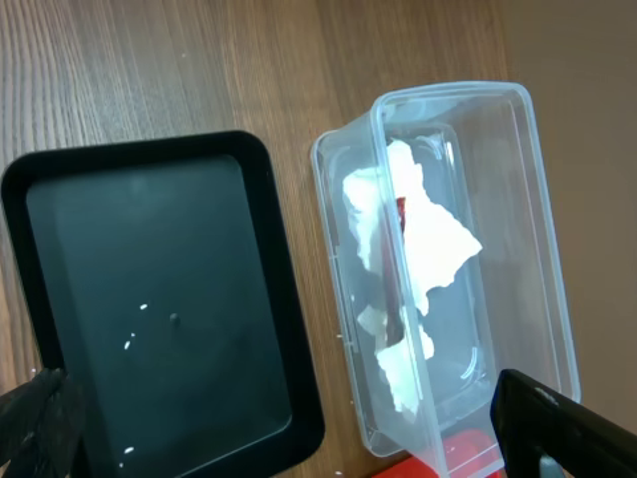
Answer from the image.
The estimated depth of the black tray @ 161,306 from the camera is thirty-three centimetres.
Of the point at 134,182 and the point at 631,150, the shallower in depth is the point at 134,182.
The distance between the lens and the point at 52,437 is eight centimetres.
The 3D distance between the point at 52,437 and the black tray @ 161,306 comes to twenty-six centimetres.
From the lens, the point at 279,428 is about thirty-eight centimetres away.
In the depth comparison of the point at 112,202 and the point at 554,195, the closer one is the point at 112,202.
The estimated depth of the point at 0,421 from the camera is seven centimetres.
